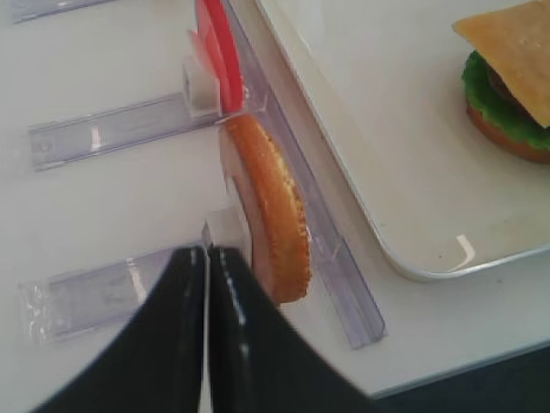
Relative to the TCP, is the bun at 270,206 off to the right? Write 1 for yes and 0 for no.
1
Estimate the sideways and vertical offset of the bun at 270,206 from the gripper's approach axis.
right 0.031 m / down 0.056 m
